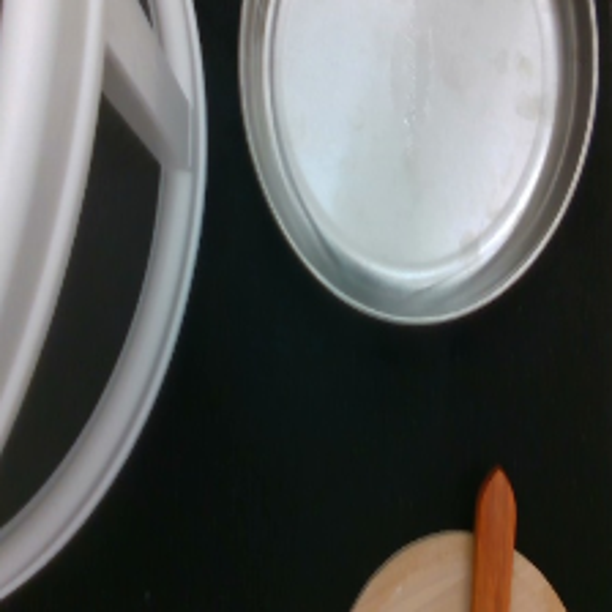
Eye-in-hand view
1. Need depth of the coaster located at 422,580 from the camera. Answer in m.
Looks like 0.315 meters.
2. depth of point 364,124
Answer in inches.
That's 12.7 inches.
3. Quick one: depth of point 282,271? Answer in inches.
I'd say 12.8 inches.
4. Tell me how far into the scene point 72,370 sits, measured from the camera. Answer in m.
Roughly 0.304 meters.
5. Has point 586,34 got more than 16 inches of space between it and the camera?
no
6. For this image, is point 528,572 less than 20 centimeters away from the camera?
no
